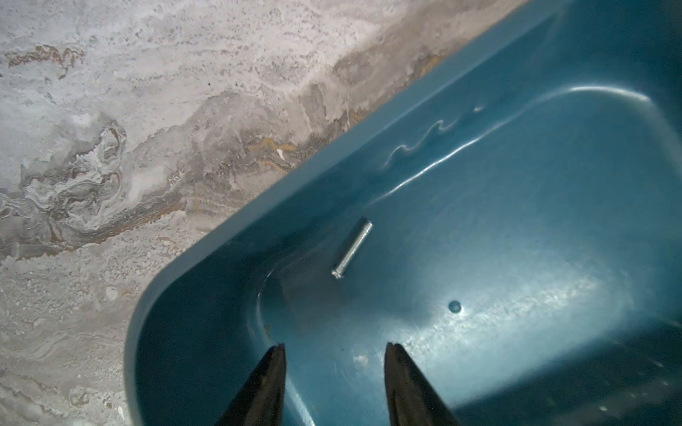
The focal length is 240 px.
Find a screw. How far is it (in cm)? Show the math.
Position in the image: (339, 269)
Endpoints: (335, 277), (372, 223)
Apparent size = √((372 - 335)² + (277 - 223)²) = 65 px
Actual size ≈ 3.4 cm
Depth = focal length × actual size / apparent size = 240 × 3.4 / 65 = 12.6 cm
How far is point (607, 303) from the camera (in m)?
0.107
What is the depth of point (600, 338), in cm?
10.9
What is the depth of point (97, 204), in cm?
16.4
